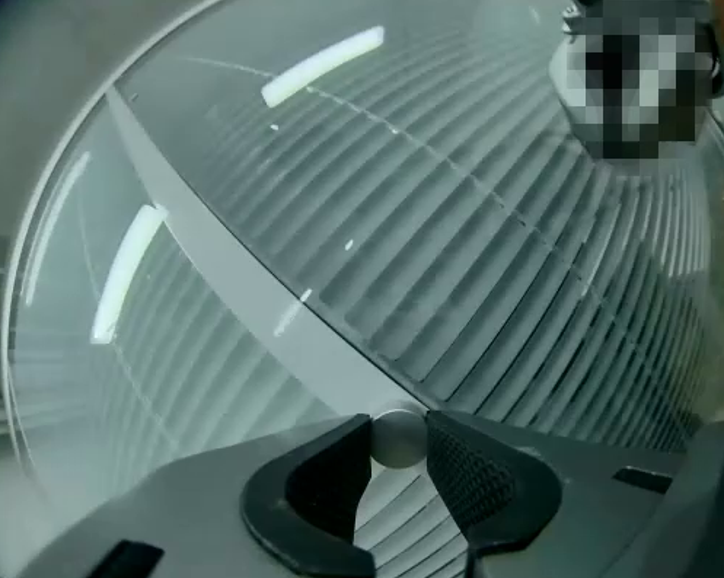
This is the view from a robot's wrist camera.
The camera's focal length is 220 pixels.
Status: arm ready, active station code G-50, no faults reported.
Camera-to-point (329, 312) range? 0.152 metres
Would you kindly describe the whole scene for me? This is a distorted, wide-angle view with a grey-green tint, looking past a gripper with two dark fingers. A round grey piece sits between the fingers at the end of a pale diagonal strip, with rows of slats on either side. Bright elongated reflections appear on the surface, and an area at the upper right has been pixelated.
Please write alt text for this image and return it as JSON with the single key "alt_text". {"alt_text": "Wide-angle view of dark gripper fingers around a round grey piece, with slatted panels and a pale strip behind."}
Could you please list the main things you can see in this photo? The photo shows a gripper with two dark fingers, a round grey knob-like piece, a pale strip, slatted panels, bright light reflections and a pixelated area.
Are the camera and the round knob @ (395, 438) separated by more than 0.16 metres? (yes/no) no
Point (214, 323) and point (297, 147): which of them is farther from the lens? point (297, 147)
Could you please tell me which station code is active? The active station code is G-50.
